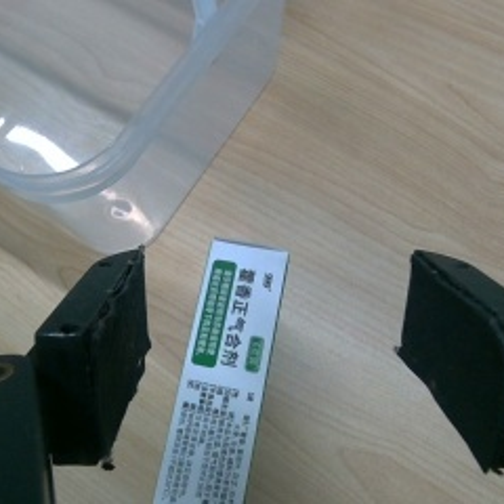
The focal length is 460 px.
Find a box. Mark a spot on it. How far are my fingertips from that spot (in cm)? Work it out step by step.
Where the fingertips would meet: at (272, 278), depth ≈ 11.2 cm
Box: at (208, 456), depth ≈ 13.9 cm
Forward = object depth - fingertip depth = 13.9 - 11.2 = 2.7 cm
Right of the fingertips ≈ -1.7 cm
Down from the fingertips ≈ 5.6 cm
Straight-line distance = √(forward² + right² + down²) = √(2.7² + (-1.7)² + 5.6²) = 6.4 cm
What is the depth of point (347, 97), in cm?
28.4
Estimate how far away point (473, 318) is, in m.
0.076
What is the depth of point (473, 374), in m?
0.076
